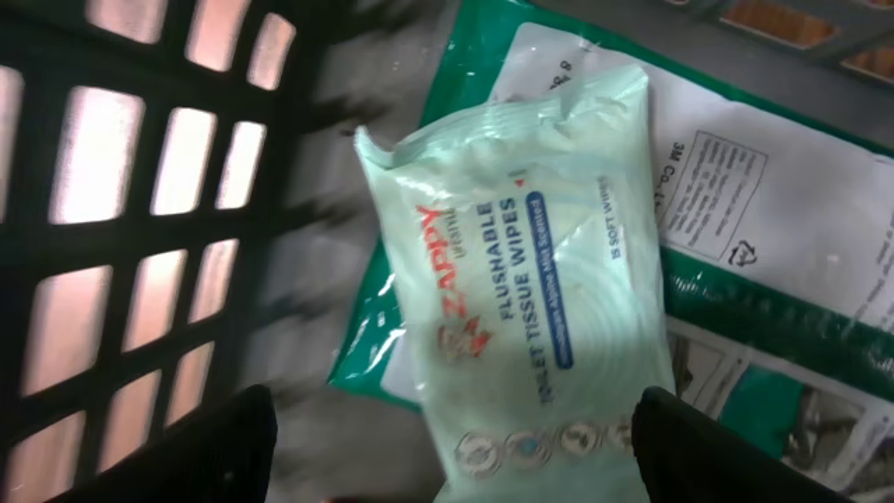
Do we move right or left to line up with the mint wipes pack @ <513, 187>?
Horizontally, the mint wipes pack @ <513, 187> is offset from the gripper to the right.
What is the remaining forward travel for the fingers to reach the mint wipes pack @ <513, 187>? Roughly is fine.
The mint wipes pack @ <513, 187> lies ahead of the gripper tips, along the gripper axis, by 4 cm.
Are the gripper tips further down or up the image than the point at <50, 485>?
In the image, the gripper tips appear further up.
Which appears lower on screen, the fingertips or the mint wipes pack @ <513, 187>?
The fingertips are lower in the photo.
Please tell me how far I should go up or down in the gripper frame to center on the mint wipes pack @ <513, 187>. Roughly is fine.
In the gripper's frame, the vertical correction needed to align with the mint wipes pack @ <513, 187> is 4 cm up.
